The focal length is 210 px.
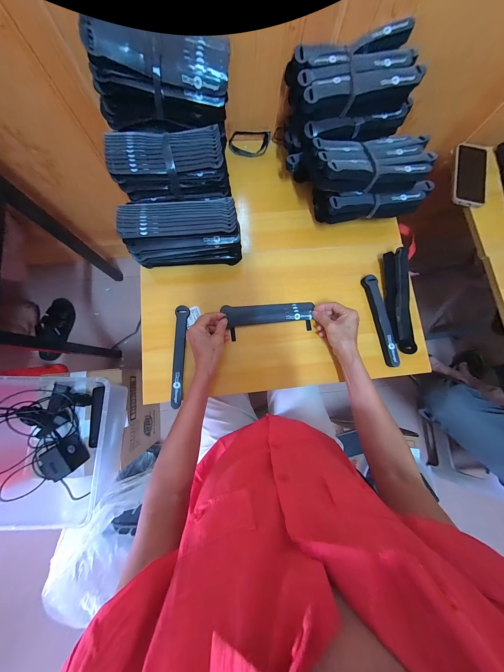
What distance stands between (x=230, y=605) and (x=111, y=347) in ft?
3.332

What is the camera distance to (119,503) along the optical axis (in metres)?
0.663

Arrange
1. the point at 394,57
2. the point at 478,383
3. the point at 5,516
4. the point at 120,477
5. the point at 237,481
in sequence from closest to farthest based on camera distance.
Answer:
the point at 237,481
the point at 394,57
the point at 5,516
the point at 120,477
the point at 478,383

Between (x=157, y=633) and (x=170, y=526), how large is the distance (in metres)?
0.148

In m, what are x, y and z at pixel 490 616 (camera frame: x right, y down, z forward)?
(0.172, 0.203, 0.153)

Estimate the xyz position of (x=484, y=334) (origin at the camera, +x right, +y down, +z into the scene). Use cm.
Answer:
(91.7, -0.7, 83.6)

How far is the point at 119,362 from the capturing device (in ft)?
3.010

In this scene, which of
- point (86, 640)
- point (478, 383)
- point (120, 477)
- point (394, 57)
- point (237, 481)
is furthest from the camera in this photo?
point (478, 383)

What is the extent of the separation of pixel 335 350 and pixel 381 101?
1.522 ft

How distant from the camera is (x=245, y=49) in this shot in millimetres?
379

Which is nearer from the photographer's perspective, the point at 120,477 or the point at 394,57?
the point at 394,57

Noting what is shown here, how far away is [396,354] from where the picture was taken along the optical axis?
43.4 centimetres

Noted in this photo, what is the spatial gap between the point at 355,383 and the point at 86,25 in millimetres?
657

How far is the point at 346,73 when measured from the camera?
1.213 ft

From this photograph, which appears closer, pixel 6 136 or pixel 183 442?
pixel 183 442

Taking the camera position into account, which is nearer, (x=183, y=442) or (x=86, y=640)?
(x=86, y=640)

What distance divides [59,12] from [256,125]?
1.136 feet

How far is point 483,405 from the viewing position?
55.9cm

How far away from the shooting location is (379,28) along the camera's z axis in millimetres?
361

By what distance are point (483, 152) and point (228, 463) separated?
0.932 m

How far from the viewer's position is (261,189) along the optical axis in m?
0.505

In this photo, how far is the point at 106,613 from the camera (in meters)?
0.163

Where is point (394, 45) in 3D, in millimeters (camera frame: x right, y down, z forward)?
(250, -512, 372)
